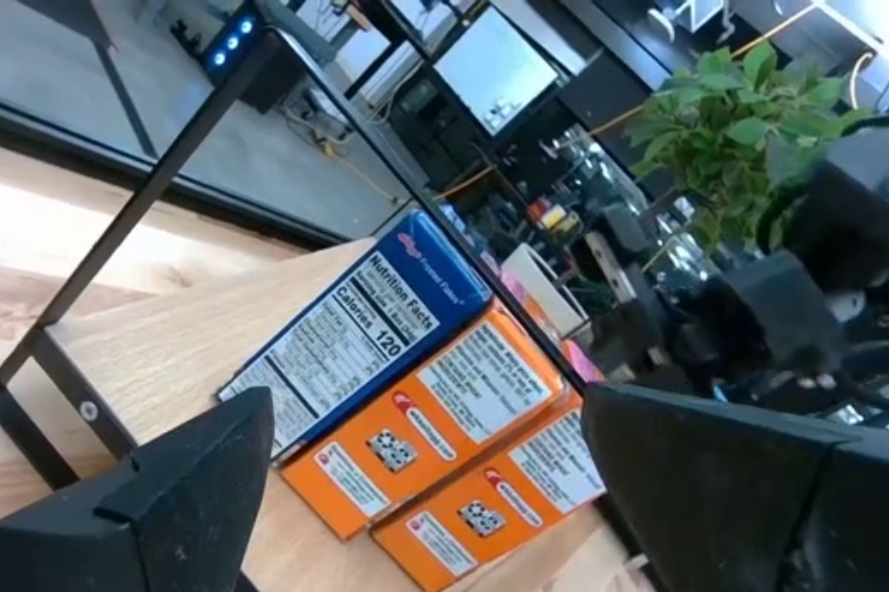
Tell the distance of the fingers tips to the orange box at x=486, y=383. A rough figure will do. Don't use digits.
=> nine centimetres
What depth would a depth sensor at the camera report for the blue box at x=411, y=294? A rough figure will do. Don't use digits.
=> nineteen centimetres
